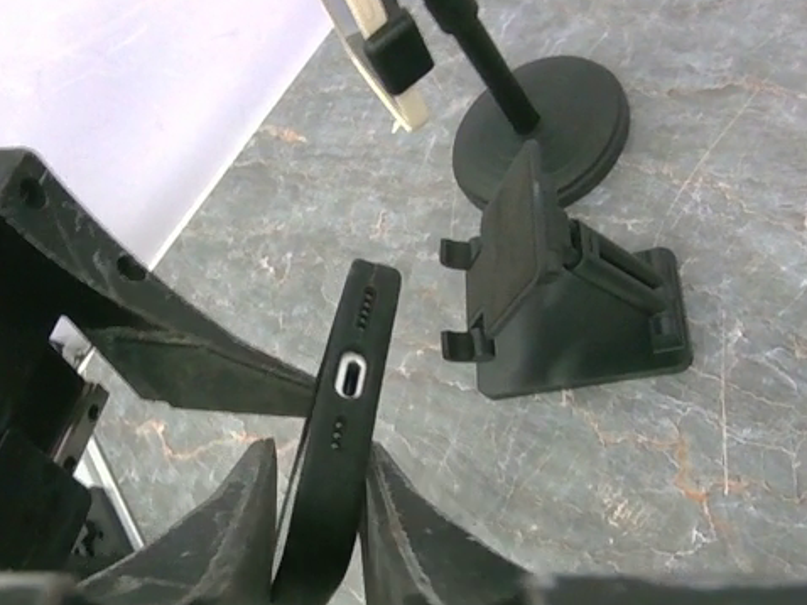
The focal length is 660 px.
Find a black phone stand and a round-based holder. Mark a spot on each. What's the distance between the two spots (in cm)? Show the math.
Black phone stand: pixel (569, 311), depth ~ 37.5 cm
Round-based holder: pixel (576, 97), depth ~ 40.4 cm
Gap in the image plane ~ 13.5 cm
Depth gap = 40.4 - 37.5 = 2.9 cm
Straight-line distance = sqrt(gap in the image plane**2 + depth gap**2) = sqrt(13.5**2 + 2.9**2) = 13.8 cm
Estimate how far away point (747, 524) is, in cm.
29.9
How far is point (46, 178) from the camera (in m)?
0.169
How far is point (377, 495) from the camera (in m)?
0.110
